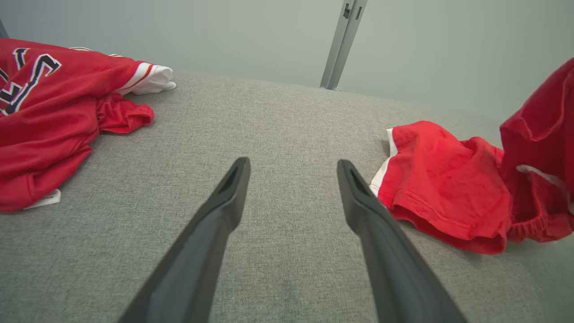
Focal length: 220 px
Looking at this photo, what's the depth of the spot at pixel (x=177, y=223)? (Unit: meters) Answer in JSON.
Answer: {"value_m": 0.175}
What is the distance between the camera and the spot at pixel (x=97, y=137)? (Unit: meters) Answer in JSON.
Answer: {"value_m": 0.223}
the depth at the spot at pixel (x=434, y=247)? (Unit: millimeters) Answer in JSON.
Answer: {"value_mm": 203}
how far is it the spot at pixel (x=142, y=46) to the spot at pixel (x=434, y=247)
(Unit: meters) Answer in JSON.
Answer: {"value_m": 0.815}
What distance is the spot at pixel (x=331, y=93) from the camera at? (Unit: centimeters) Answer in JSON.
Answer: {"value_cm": 43.7}
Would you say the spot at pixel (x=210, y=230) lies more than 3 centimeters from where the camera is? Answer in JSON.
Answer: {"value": true}
